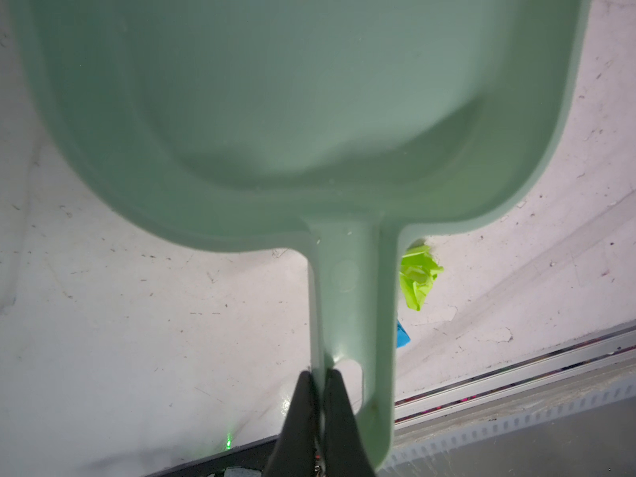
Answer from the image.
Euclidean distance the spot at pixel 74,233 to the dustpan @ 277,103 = 11.7cm
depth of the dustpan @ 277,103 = 9.3cm
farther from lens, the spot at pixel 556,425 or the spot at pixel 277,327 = the spot at pixel 556,425
